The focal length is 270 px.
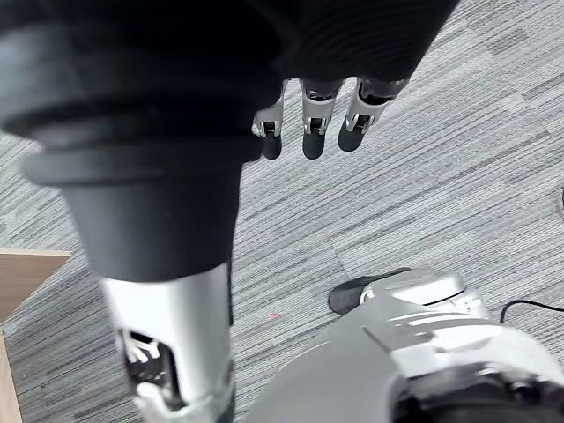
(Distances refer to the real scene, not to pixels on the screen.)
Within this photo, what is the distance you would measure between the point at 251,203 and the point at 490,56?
24.20 inches

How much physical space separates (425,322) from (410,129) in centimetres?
54.1

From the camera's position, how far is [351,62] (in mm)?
68

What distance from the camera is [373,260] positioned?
0.58m

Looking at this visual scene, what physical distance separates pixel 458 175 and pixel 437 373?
56.3 centimetres

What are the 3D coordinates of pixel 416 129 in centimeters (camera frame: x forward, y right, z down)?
(57.9, 31.0, -20.4)

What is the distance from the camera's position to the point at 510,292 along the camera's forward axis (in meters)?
0.51

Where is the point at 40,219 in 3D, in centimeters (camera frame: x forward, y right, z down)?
(86.4, -77.2, -1.0)

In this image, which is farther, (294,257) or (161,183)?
(294,257)

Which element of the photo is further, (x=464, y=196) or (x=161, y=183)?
(x=464, y=196)

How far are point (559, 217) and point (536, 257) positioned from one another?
91 mm

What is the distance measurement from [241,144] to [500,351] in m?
0.15

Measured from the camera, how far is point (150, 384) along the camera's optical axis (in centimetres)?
7.2

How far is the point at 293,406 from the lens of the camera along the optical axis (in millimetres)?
119

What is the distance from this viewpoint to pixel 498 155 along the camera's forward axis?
53.7cm

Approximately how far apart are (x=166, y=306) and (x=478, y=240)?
643mm

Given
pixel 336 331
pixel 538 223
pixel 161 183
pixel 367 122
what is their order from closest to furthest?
pixel 161 183, pixel 367 122, pixel 336 331, pixel 538 223

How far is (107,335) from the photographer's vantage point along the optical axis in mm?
745

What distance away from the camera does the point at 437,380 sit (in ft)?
0.36

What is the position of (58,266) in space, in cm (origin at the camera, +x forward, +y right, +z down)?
(73.1, -60.2, 12.2)

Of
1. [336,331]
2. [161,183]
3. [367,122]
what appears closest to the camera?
[161,183]

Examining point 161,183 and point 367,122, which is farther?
point 367,122

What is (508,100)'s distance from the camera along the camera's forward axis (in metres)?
0.54
